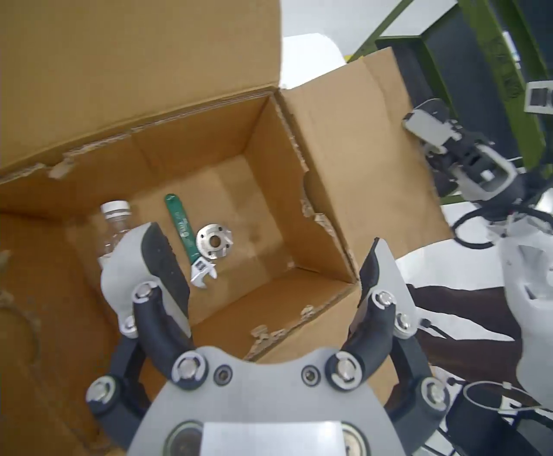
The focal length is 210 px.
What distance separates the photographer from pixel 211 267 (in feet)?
1.042

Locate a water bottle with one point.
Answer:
[112,215]

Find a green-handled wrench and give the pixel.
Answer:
[183, 229]

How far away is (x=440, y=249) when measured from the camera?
4.610 ft

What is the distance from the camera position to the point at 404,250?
24.7cm

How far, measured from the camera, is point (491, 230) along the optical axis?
9.18 inches

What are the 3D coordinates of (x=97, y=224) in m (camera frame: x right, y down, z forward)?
(-0.242, -0.007, 0.279)

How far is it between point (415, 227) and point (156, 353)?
283 mm

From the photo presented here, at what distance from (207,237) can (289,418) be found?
285 millimetres

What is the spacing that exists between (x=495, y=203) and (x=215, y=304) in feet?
1.258

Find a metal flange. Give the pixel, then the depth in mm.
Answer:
(213, 240), 324 mm

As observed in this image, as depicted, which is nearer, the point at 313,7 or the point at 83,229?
the point at 83,229

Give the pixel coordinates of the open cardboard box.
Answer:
(195, 147)

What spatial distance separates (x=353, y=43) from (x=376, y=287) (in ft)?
6.009

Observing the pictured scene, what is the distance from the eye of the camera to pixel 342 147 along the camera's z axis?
0.224 meters

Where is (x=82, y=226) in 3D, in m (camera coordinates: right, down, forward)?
(-0.259, -0.004, 0.273)

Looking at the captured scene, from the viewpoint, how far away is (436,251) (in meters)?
1.392

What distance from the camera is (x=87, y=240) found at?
0.274 m

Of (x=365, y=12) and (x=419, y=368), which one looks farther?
(x=365, y=12)

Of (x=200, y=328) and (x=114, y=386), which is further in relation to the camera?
(x=200, y=328)

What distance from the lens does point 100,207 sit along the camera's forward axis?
27.5 centimetres
